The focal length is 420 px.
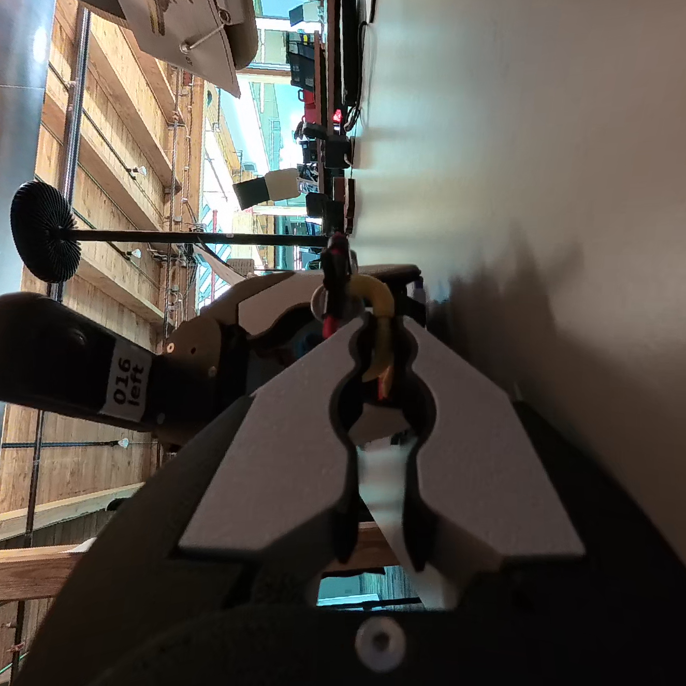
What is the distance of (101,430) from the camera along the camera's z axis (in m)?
5.126

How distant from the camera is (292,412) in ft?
0.300

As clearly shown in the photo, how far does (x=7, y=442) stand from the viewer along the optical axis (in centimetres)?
378.1

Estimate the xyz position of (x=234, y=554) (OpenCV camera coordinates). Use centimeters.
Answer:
(-1.6, 3.3, 6.5)

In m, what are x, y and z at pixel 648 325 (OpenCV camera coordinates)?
(0.053, -0.003, 0.066)

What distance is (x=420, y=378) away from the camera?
100 millimetres

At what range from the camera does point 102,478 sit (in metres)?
5.132

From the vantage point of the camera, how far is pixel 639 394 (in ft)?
0.222

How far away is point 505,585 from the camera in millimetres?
56

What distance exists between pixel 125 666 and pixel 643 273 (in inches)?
3.66

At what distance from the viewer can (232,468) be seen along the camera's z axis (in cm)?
7.9

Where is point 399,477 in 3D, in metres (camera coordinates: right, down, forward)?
(0.044, 0.101, 0.300)

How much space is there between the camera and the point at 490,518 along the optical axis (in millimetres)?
65
